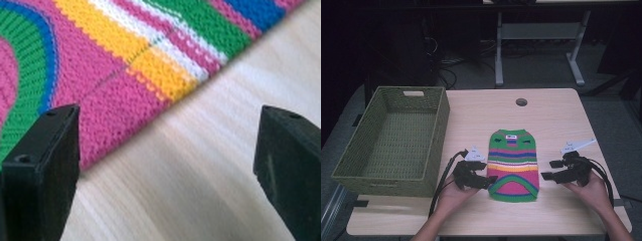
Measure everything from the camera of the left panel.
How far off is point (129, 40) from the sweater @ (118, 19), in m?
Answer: Approx. 0.015 metres
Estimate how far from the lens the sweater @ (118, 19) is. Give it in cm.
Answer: Approx. 15.9 centimetres
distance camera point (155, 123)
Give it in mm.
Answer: Approx. 142 millimetres
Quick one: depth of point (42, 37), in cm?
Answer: Approx. 16.4 centimetres
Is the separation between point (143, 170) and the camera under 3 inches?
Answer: No
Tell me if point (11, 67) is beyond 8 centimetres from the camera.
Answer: Yes
